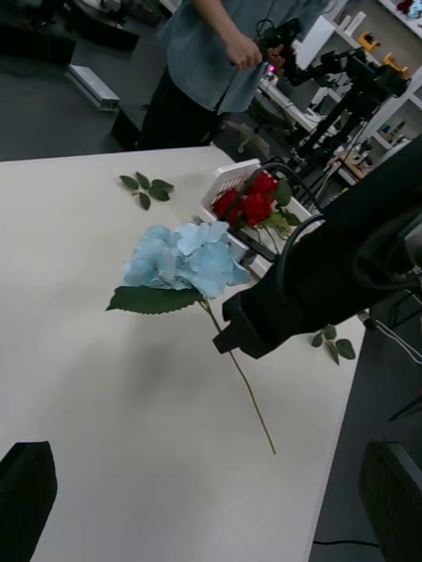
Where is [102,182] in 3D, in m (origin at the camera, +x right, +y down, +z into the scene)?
(-0.210, -0.196, 0.679)

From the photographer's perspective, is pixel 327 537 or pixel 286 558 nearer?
pixel 286 558

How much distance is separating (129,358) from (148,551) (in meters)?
0.21

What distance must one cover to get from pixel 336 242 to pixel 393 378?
2.62m

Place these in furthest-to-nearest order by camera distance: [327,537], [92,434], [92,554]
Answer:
1. [327,537]
2. [92,434]
3. [92,554]

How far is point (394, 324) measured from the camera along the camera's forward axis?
3.03 metres

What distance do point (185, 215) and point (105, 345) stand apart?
40.7cm

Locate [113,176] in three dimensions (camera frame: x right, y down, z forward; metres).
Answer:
(-0.198, -0.219, 0.716)

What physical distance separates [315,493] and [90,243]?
1.685 feet

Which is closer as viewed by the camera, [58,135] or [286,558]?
[286,558]

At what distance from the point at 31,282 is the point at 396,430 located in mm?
2320

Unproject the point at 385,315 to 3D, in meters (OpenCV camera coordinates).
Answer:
(1.587, 0.311, 3.087)

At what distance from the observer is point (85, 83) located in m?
2.46

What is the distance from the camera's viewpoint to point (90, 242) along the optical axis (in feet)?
1.84

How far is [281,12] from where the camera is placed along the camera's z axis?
3.637 feet

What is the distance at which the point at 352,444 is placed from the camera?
1806 mm

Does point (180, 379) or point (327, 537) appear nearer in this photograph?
point (180, 379)

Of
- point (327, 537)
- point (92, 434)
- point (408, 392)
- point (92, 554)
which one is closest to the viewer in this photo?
point (92, 554)

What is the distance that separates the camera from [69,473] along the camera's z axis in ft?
1.13

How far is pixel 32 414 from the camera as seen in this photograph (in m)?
0.36

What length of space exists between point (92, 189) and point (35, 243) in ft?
0.65

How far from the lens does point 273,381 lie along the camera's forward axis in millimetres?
603

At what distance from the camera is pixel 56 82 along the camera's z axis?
2359 mm
